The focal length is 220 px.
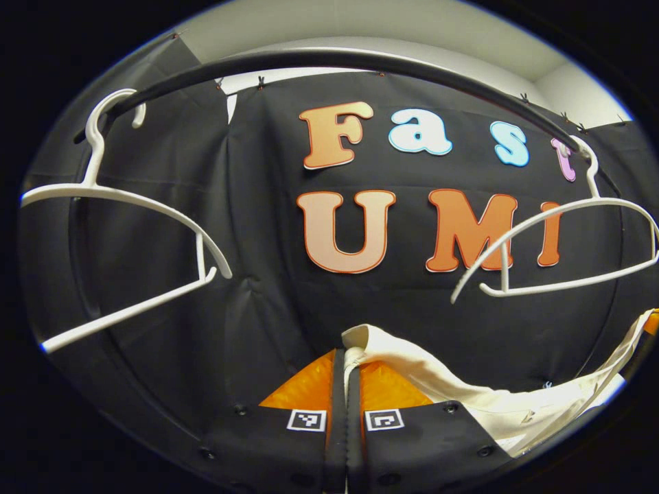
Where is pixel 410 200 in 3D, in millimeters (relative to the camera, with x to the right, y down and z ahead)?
(261, -173, 666)

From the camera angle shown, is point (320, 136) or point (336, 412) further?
point (320, 136)

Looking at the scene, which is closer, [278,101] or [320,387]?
[320,387]

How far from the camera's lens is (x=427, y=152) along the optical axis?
2.103 feet

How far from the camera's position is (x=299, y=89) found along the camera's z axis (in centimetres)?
72.6

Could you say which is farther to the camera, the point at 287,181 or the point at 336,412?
the point at 287,181

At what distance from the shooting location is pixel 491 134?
55.9 cm

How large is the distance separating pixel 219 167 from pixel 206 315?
59.3 centimetres

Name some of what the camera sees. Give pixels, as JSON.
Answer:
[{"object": "black clothes rail", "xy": [331, 58]}]

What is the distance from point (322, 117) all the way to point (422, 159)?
423 millimetres

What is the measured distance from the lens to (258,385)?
654 millimetres

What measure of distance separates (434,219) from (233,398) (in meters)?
0.985

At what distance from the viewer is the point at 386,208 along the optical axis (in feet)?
2.255

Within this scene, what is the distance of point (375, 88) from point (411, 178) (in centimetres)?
51.1

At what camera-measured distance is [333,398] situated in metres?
0.078

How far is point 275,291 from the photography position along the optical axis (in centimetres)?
81.9

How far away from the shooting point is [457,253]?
63.9 centimetres

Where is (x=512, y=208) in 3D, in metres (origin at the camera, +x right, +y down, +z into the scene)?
(0.627, -0.157, 0.552)
